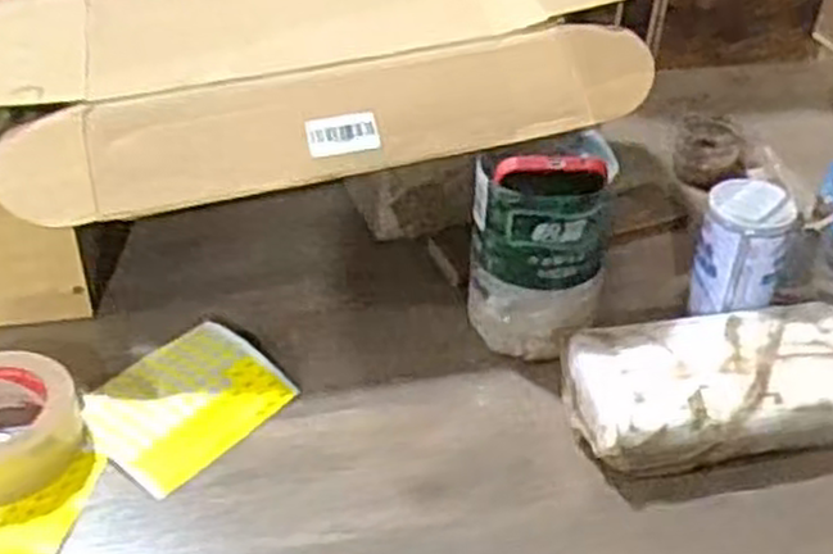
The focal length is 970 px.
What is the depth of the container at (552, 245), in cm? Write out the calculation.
Opposite edges: (549, 137), (532, 361)
Actual size: about 17.1 cm
Size in the image = sqrt((549 - 532)^2 + (361 - 137)^2) = 225 px
Distance = focal length * actual size / size in the image = 970 * 17.1 / 225 = 73.7 cm
